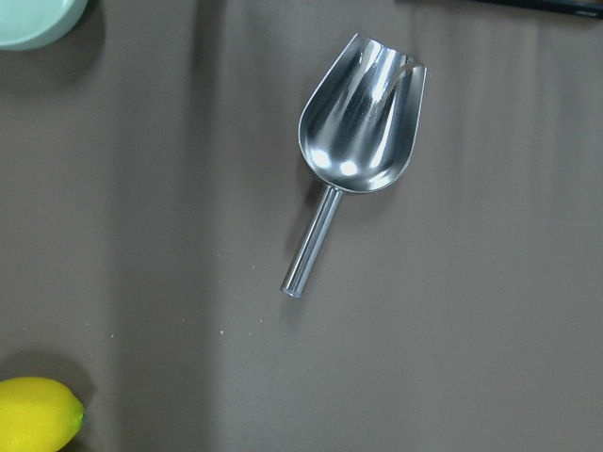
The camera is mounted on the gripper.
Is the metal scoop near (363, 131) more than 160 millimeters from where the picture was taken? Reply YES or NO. YES
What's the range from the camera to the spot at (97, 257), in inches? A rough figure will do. about 15 inches
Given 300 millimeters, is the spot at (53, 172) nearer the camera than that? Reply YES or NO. NO
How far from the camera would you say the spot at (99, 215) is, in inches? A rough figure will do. about 15 inches
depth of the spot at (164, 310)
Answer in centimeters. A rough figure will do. about 39 centimeters
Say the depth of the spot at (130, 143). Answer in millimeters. about 386 millimeters
